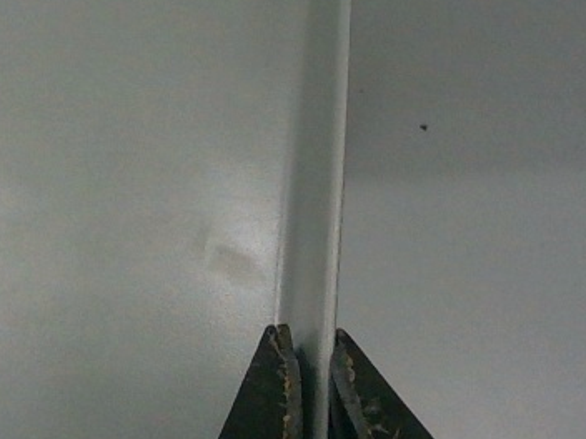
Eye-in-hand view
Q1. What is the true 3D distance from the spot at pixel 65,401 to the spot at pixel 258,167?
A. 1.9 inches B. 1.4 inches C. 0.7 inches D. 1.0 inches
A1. A

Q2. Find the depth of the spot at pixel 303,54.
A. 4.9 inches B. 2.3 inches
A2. A

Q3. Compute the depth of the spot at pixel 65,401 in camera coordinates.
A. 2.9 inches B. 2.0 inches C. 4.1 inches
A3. C

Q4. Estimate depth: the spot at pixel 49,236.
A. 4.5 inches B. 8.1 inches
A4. A

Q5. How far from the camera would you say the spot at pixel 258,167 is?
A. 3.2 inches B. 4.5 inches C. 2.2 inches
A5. B

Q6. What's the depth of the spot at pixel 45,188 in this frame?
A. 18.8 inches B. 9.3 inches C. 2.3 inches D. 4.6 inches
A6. D

